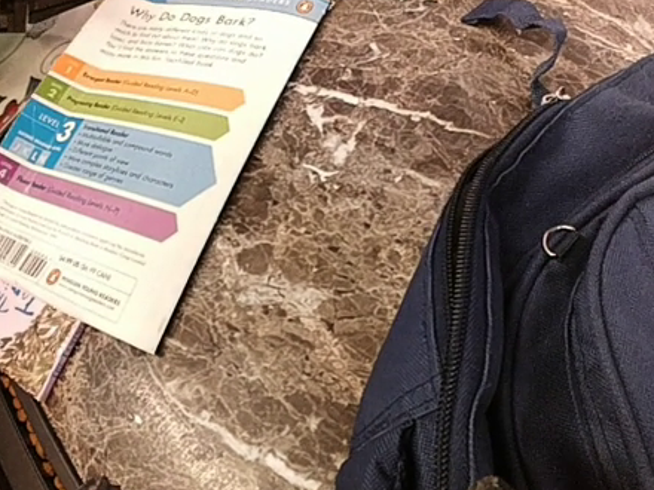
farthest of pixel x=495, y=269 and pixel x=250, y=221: pixel x=250, y=221
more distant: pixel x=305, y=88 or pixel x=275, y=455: pixel x=305, y=88
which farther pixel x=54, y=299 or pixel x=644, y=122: pixel x=54, y=299
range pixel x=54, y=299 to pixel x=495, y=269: 209 millimetres
